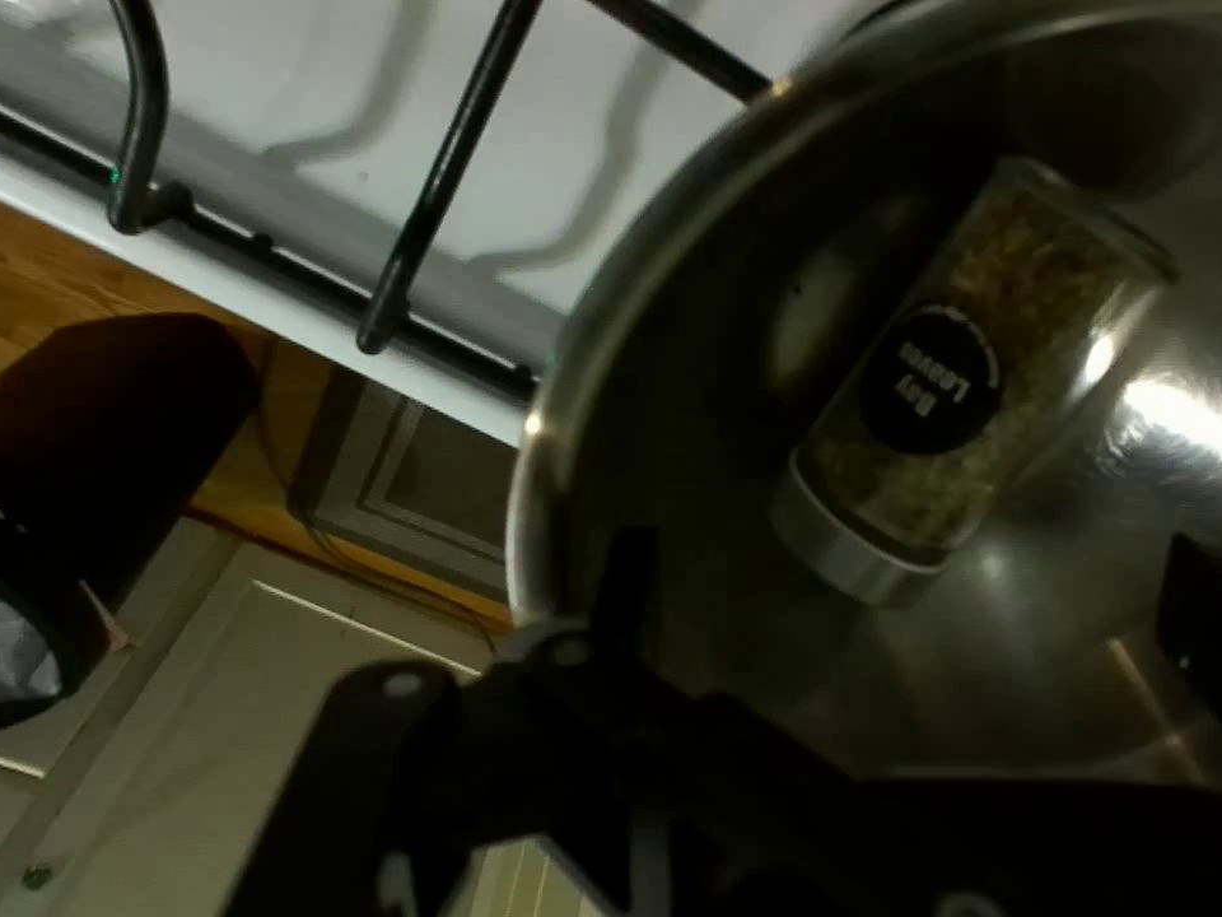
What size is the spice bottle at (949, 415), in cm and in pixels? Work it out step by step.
True span ~ 9.2 cm
Edges: (828, 584), (1095, 213)
Apparent span = sqrt((1095 - 828)**2 + (584 - 213)**2) = 457 px
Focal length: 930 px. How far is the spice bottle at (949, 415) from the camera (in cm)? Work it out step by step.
Depth = focal length * true span / apparent span = 930 * 9.2 / 457 = 18.7 cm
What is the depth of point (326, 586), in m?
1.72
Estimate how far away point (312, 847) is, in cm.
8.3
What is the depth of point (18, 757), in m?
1.28
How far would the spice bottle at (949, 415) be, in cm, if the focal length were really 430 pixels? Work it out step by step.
Depth = focal length * true span / apparent span = 430 * 9.2 / 457 = 8.7 cm
